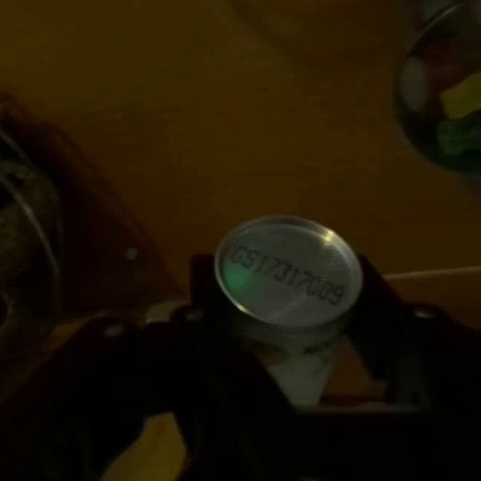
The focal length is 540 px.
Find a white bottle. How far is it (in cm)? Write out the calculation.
Location: (301, 375)
Opposite edges: (216, 282), (344, 328)
Size in the image = sqrt((344 - 216)**2 + (328 - 282)**2) = 136 px
Physical size ~ 3.5 cm
Distance from the camera = focal length * physical size / size in the image = 540 * 3.5 / 136 = 13.9 cm
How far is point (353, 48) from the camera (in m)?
0.198
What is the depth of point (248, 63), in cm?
21.4
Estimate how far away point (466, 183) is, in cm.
21.3
